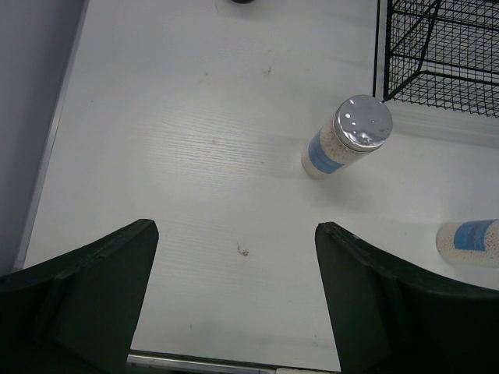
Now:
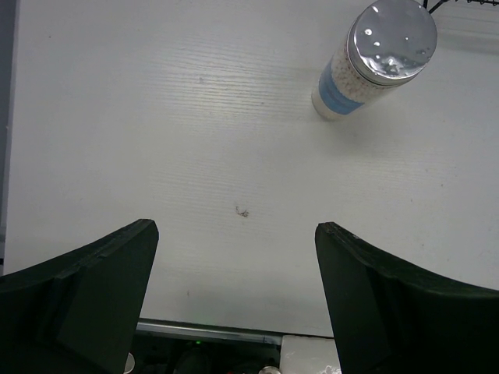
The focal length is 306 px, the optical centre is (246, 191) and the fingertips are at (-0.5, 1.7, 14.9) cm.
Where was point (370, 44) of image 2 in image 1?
[349, 123]
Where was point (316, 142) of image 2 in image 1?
[305, 196]
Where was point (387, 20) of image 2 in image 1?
[360, 109]
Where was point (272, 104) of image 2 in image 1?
[270, 163]
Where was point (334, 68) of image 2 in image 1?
[322, 138]
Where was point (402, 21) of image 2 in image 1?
[369, 110]
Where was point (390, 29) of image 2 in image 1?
[361, 115]
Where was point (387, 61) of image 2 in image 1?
[361, 135]
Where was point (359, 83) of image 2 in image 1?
[341, 149]
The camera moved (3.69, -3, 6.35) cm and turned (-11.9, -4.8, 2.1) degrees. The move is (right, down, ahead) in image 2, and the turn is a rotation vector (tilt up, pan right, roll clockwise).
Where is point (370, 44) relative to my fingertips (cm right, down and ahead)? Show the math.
Match in image 1: (349, 123)
Lens distortion: small
Without the rotation = (349, 123) rotated by (11.9, 4.8, -2.1) degrees = (383, 43)
Parallax in x = 383 - 370 = 13 px
Pixels from centre = 383 - 246 = 137 px
Depth = (focal length * move right - pixels from centre * move ahead) / parallax = (306 * 3.69 - 137 * 6.35) / 13 = (1129.14 - 869.95) / 13 = 259.19 / 13 = 19.9 cm
Right of the camera ≈ 8.2 cm
Down from the camera ≈ -9.8 cm
Offset = (right, down, depth) - fingertips = (8.2, -9.8, 19.9) - (-0.5, 1.7, 14.9) = (8.7, -11.5, 5.0) cm
Between the fingers? no
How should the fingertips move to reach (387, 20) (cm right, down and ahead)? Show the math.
Match in image 1: (360, 109)
Lens distortion: small, but there's too little parallax to triangulate reliably
Depth by eye ≈ 20.1 cm
Right of the camera ≈ 9.4 cm
Down from the camera ≈ -11.4 cm
Offset = (right, down, depth) - fingertips = (9.4, -11.4, 20.1) - (-0.5, 1.7, 14.9) = (9.9, -13.1, 5.2) cm
Between the fingers? no
